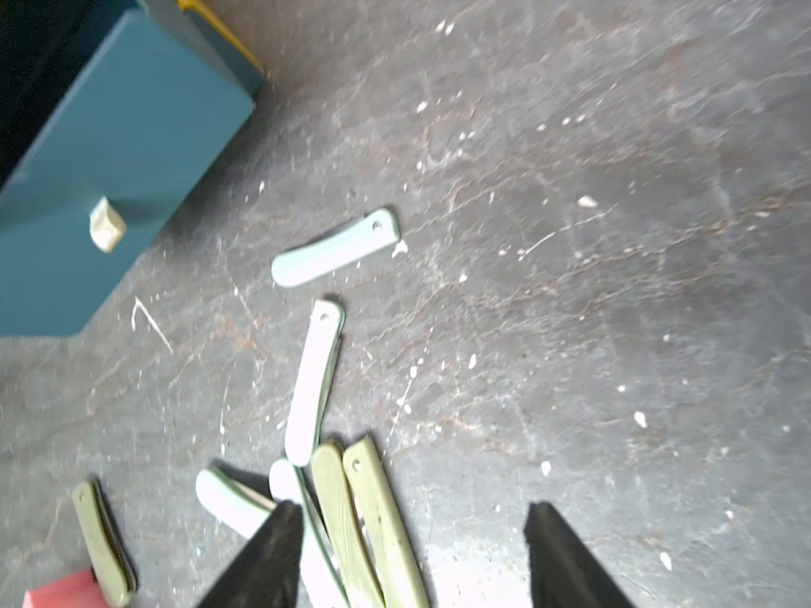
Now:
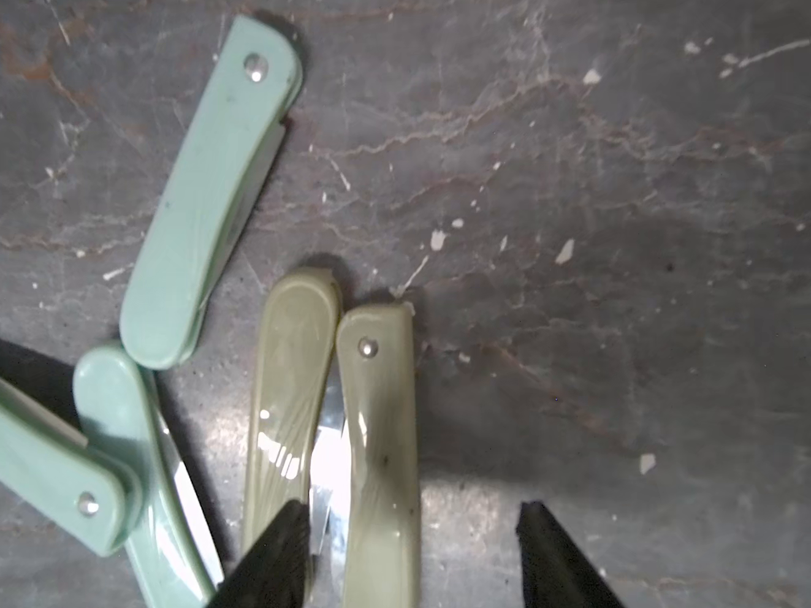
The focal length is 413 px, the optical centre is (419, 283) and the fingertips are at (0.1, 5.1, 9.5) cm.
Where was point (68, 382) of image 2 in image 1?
[267, 483]
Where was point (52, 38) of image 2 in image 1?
[251, 328]
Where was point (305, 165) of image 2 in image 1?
[351, 352]
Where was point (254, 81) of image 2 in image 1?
[325, 324]
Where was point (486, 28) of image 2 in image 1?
[413, 272]
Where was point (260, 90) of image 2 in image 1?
[328, 327]
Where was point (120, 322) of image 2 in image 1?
[285, 448]
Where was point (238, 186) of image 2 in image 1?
[325, 370]
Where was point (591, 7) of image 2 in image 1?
[455, 249]
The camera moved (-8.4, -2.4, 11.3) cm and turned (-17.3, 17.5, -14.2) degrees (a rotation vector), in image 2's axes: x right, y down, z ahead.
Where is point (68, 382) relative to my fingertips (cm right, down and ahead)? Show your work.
In image 1: (267, 483)
Lens distortion: small, but non-square pixels can throw off triangulation
Depth: about 13.3 cm
Right of the camera: about -11.3 cm
Down from the camera: about 3.0 cm
Offset = (right, down, depth) - fingertips = (-11.3, 3.0, 13.3) - (0.1, 5.1, 9.5) = (-11.4, -2.1, 3.8) cm
Is that point where the fingertips would close? no
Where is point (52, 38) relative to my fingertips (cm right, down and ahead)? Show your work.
In image 1: (251, 328)
Lens distortion: small, but non-square pixels can throw off triangulation
Depth: about 12.5 cm
Right of the camera: about -11.1 cm
Down from the camera: about -6.9 cm
Offset = (right, down, depth) - fingertips = (-11.1, -6.9, 12.5) - (0.1, 5.1, 9.5) = (-11.2, -12.0, 3.0) cm
Is that point where the fingertips would close? no
